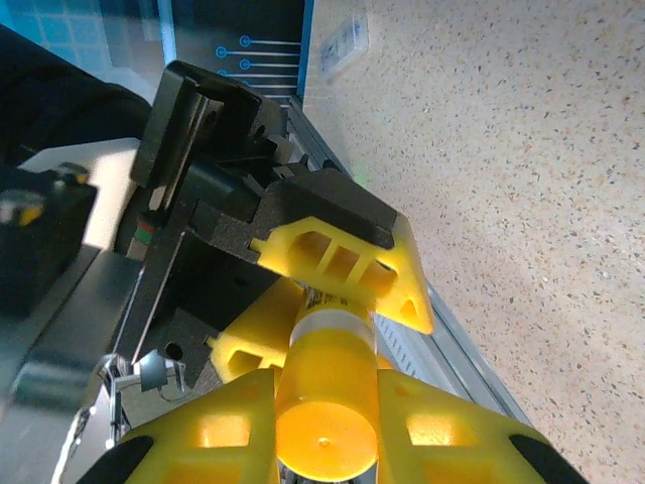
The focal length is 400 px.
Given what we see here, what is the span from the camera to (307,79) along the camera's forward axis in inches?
24.98

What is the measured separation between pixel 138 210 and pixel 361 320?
71mm

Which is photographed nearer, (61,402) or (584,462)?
(61,402)

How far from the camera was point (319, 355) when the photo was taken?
0.09m

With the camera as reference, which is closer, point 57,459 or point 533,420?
point 57,459

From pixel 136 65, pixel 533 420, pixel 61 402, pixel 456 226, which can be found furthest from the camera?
pixel 136 65

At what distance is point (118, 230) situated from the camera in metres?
0.11

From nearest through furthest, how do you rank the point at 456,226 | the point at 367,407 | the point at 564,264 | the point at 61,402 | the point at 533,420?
the point at 61,402, the point at 367,407, the point at 564,264, the point at 533,420, the point at 456,226

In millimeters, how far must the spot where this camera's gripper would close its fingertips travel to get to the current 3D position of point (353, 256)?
42

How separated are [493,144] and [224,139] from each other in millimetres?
235

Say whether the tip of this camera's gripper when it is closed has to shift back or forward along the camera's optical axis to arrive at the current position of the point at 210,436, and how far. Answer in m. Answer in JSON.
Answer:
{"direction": "back", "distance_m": 0.021}

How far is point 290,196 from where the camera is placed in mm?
104

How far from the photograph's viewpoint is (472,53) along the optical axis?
301mm

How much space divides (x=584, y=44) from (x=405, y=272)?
20.3cm

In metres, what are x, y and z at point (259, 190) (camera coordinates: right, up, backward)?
(-0.017, 0.015, -0.107)

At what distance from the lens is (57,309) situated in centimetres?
6.4

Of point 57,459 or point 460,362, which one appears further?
point 460,362

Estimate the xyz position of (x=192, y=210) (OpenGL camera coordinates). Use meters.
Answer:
(-0.035, 0.010, -0.106)

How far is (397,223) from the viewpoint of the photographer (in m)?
0.12

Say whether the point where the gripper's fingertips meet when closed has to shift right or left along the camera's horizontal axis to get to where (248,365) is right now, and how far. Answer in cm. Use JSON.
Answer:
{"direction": "left", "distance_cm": 2.6}

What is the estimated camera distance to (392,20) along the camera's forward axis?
15.48 inches

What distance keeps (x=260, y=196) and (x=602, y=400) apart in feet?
0.82

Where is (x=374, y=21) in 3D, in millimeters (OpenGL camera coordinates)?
(55, 244, -426)

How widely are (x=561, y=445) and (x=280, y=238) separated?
0.899ft

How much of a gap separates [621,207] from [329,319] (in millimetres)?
197

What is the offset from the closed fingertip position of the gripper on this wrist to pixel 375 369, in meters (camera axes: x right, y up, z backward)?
(0.011, 0.005, -0.002)

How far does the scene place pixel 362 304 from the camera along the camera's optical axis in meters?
0.12
